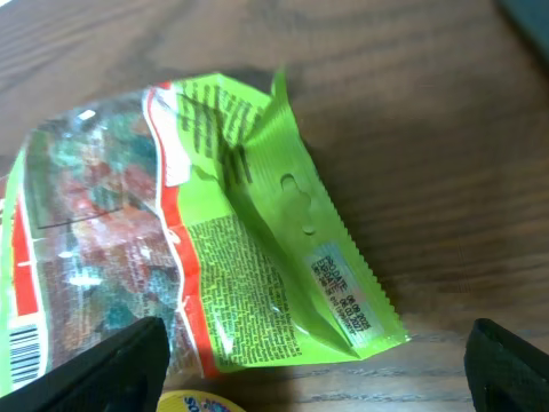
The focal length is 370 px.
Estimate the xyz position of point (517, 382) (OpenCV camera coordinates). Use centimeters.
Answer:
(4.8, 3.5, 6.8)

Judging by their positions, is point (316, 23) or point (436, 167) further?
point (316, 23)

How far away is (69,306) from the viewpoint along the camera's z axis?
0.17m

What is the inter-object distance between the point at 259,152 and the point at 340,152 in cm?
3.6

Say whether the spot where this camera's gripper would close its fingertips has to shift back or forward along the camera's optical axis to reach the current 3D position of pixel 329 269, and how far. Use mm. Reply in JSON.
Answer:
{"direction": "forward", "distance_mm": 47}

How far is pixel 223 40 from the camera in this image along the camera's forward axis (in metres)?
0.20

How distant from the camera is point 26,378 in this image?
0.17 m

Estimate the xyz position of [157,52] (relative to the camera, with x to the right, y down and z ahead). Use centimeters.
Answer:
(-6.7, -8.9, 22.3)

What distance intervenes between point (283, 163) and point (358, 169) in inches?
1.31

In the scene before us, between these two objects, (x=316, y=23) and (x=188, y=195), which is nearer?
(x=188, y=195)

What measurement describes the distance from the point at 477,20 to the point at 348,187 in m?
0.09

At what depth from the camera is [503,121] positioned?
0.14 metres

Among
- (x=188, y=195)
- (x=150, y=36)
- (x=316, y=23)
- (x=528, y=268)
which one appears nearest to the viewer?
(x=528, y=268)

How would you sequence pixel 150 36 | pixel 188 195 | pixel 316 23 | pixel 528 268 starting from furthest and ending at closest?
pixel 150 36, pixel 316 23, pixel 188 195, pixel 528 268

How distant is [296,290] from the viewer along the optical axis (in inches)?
5.67

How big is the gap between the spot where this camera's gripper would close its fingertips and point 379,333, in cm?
5.0

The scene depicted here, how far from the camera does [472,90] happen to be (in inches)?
5.75

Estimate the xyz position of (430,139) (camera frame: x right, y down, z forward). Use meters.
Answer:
(0.066, -0.028, 0.151)

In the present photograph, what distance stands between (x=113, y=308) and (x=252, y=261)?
66mm

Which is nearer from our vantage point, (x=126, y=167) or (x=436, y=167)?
(x=436, y=167)

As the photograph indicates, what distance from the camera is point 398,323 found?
129 millimetres

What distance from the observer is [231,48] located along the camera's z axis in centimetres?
20.1

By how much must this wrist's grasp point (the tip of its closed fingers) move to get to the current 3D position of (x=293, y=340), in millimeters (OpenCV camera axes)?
(-2, 18, 48)

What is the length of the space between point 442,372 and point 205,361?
9.5 cm

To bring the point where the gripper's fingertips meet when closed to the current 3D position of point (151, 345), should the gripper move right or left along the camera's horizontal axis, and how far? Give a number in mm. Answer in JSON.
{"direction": "left", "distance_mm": 40}

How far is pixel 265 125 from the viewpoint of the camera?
16.6 centimetres

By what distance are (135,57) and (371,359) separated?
0.689 ft
